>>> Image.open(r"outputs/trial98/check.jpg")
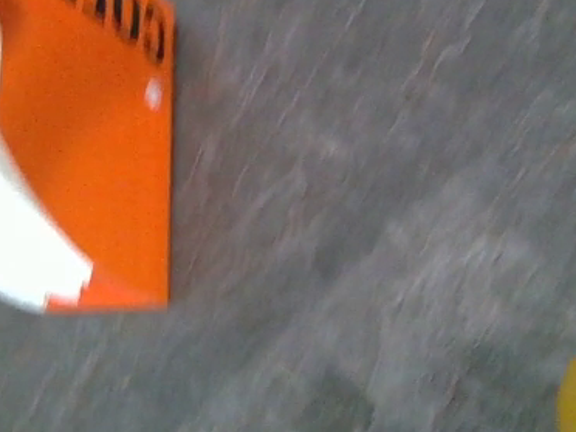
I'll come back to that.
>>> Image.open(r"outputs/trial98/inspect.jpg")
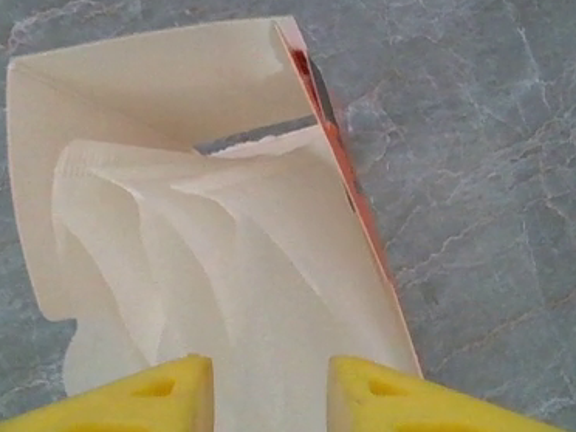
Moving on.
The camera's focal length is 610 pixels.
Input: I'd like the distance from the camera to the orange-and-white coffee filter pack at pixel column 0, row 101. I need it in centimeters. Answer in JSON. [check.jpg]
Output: {"value_cm": 16.2}
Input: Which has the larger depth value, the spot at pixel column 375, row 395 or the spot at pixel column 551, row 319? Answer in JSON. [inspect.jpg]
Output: {"value": "spot at pixel column 551, row 319"}
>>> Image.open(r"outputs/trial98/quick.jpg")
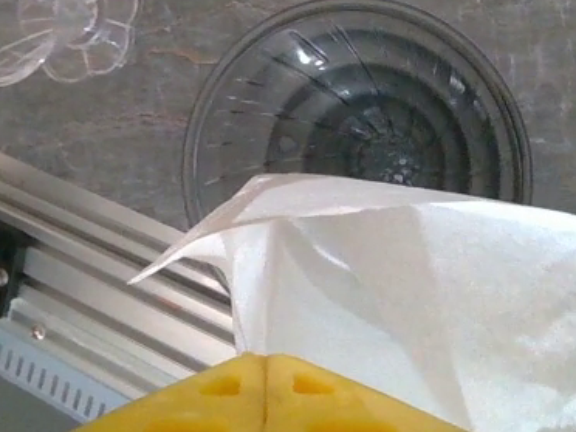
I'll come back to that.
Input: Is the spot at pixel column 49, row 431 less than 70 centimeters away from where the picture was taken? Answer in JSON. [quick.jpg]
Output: {"value": true}
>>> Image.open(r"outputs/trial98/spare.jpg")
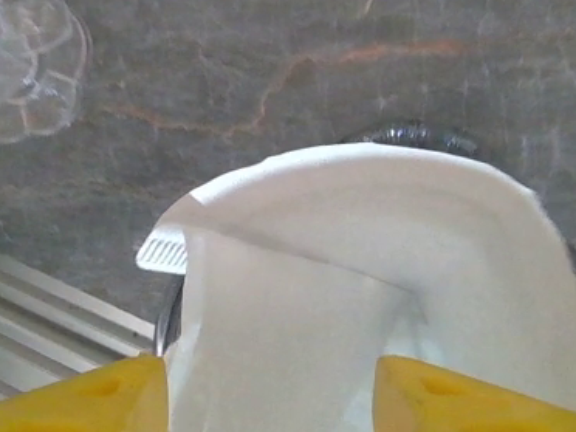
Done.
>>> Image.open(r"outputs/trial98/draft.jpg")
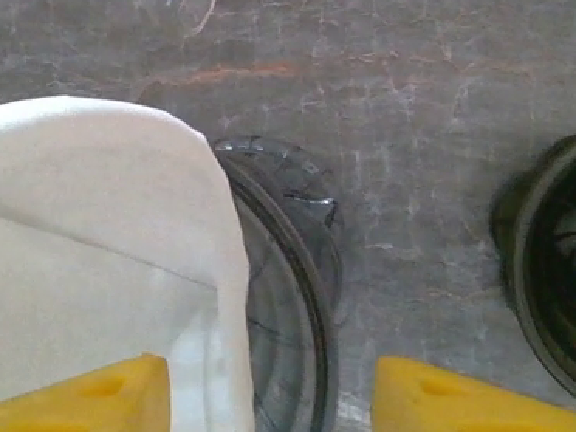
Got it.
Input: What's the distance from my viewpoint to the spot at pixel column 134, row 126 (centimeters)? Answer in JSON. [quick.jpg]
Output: {"value_cm": 39.9}
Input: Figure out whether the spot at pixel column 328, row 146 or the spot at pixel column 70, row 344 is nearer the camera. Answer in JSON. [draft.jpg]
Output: {"value": "spot at pixel column 70, row 344"}
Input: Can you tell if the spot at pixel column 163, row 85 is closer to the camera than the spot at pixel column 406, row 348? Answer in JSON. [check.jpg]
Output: {"value": false}
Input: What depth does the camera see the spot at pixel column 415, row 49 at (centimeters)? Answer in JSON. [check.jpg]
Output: {"value_cm": 23.3}
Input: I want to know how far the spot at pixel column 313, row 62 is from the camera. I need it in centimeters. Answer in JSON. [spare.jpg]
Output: {"value_cm": 29.8}
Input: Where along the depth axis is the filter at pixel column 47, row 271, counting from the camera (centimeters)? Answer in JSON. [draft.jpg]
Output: {"value_cm": 15.4}
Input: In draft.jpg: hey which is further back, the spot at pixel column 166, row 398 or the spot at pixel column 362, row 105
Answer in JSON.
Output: {"value": "spot at pixel column 362, row 105"}
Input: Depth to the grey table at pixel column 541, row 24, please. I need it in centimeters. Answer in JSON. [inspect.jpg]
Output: {"value_cm": 23.4}
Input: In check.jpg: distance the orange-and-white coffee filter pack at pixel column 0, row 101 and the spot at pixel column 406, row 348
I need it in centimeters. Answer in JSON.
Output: {"value_cm": 14.9}
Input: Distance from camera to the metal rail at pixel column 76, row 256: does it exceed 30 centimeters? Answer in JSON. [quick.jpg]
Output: {"value": true}
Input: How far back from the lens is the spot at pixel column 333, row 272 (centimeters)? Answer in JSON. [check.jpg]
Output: {"value_cm": 22.2}
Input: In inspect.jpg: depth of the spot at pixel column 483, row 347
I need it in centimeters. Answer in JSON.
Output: {"value_cm": 22.6}
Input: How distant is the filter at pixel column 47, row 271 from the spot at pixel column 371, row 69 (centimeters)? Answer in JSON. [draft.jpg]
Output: {"value_cm": 18.8}
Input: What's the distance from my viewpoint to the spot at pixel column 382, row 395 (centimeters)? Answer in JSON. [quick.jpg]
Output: {"value_cm": 7.9}
